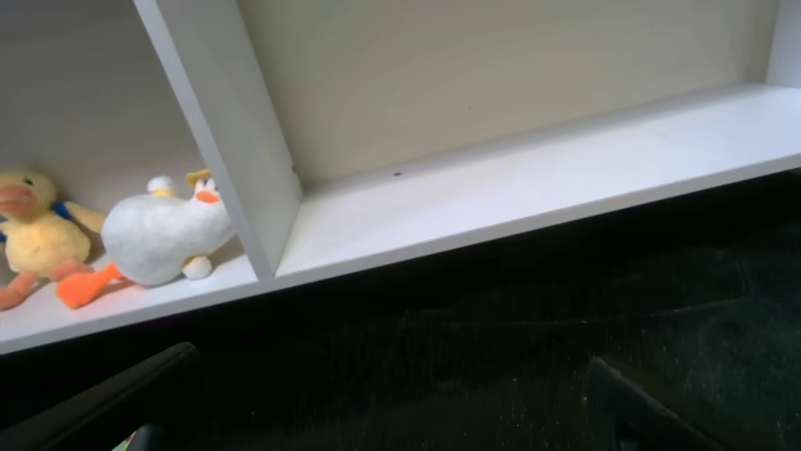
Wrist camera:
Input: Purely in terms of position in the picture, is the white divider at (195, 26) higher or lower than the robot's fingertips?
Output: higher
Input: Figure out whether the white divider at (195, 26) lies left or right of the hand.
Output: left
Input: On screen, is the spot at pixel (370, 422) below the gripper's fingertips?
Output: yes
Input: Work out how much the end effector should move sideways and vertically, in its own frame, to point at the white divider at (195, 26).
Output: 0.143 metres to the left / 0.064 metres up
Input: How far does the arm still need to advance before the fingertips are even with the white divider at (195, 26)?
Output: 0.235 metres
